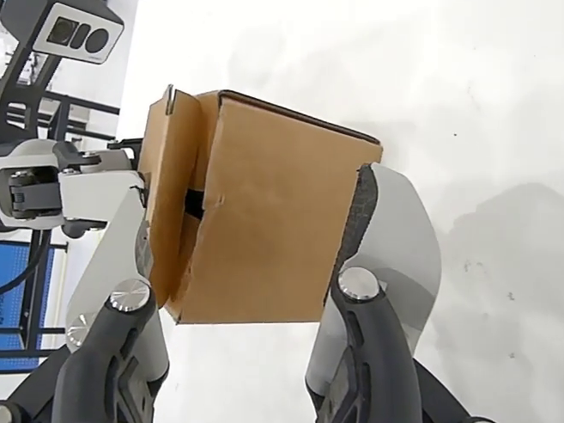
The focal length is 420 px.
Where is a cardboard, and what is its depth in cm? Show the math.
Position in the image: (267, 179)
Endpoints: (203, 322), (274, 106)
Span in the image = √((274 − 203)² + (322 − 106)²) = 227 px
Real span ≈ 8.1 cm
Distance from the camera = focal length × real span / span in the image = 420 × 8.1 / 227 = 15.0 cm
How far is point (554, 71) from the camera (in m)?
0.121
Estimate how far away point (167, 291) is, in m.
0.150
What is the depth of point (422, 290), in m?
0.090
